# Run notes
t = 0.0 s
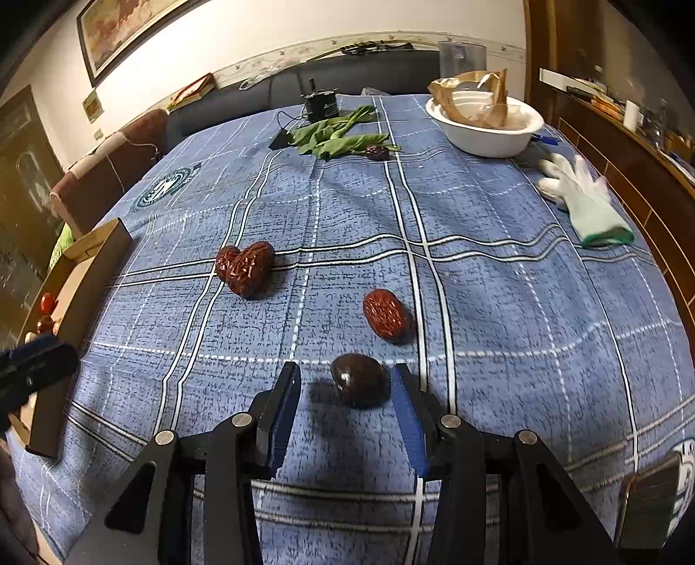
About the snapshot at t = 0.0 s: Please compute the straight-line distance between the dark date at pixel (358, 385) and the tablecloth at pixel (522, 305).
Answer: Taking depth into account, the dark date at pixel (358, 385) and the tablecloth at pixel (522, 305) are 4.4 in apart.
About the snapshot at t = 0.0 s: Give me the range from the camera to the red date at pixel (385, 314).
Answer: Along the camera's viewing axis, the red date at pixel (385, 314) is 5.3 in out.
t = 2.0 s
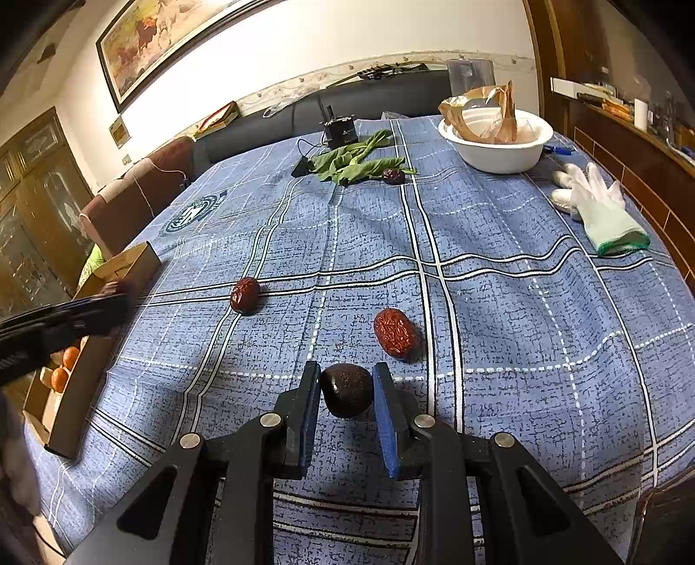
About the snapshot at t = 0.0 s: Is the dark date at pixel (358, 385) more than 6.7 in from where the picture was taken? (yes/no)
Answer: no
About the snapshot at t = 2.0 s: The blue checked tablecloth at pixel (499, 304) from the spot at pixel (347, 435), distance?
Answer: The estimated distance from the spot at pixel (347, 435) to the blue checked tablecloth at pixel (499, 304) is 4.6 in.
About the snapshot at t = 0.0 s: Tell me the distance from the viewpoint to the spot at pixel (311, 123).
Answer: Along the camera's viewing axis, the spot at pixel (311, 123) is 15.6 in out.
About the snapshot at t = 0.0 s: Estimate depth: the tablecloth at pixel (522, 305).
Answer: The distance between the lens and the tablecloth at pixel (522, 305) is 5.4 in.
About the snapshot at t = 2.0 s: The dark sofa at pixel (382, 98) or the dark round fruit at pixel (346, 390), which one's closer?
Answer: Between the dark round fruit at pixel (346, 390) and the dark sofa at pixel (382, 98), the one that comes first in depth is the dark round fruit.
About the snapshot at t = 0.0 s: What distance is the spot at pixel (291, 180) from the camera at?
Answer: The spot at pixel (291, 180) sits 10.2 in from the camera.
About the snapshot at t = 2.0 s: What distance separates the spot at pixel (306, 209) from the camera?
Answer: The range from the camera to the spot at pixel (306, 209) is 11.0 in.
